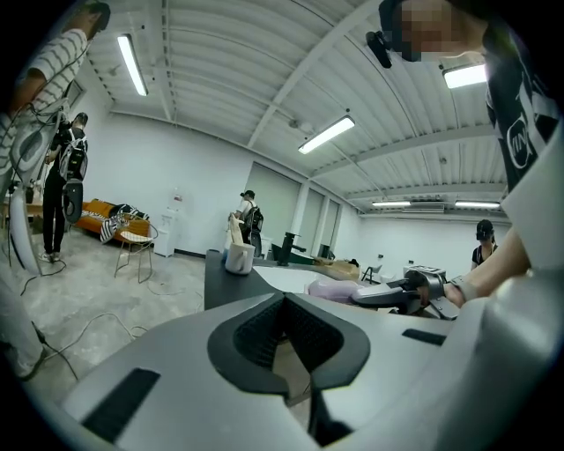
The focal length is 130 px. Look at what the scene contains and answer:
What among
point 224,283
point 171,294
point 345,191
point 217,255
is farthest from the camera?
point 345,191

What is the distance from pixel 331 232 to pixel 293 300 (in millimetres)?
4614

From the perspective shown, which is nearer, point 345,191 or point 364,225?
point 345,191

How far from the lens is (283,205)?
3.493 metres

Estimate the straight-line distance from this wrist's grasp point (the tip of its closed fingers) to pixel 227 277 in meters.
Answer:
0.311

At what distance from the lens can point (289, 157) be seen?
121.59 inches

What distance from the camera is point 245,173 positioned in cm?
292.2

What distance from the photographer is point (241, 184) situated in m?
2.912

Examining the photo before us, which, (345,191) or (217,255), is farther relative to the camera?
(345,191)

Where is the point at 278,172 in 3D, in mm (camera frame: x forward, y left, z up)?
(3302, 73, 1435)

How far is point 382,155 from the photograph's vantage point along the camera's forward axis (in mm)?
1885

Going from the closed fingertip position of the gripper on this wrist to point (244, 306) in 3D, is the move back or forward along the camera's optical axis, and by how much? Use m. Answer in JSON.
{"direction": "back", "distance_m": 0.026}

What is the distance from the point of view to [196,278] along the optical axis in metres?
1.658

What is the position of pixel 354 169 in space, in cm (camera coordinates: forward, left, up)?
(279.6, -174.1, 138.2)

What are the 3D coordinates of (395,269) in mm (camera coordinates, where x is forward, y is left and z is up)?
(3436, -3679, -1360)

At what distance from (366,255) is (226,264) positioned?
205.91 inches

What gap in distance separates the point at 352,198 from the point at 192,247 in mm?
4644

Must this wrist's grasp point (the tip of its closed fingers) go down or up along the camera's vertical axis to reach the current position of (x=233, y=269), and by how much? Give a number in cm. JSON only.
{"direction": "down", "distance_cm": 8.0}

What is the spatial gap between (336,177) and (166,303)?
4.146 metres

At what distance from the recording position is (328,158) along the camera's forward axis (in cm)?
277.0

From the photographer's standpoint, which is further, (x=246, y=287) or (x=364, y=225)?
(x=364, y=225)

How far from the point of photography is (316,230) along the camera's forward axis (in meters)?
4.112

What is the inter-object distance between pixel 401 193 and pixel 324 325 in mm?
4264

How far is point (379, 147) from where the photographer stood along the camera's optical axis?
192.3 centimetres

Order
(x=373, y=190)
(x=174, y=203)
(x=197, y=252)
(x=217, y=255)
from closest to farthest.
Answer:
(x=217, y=255), (x=174, y=203), (x=197, y=252), (x=373, y=190)

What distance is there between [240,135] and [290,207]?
86.51 inches

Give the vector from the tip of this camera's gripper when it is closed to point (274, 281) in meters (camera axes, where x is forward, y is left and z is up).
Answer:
(0.355, 0.034, -0.145)
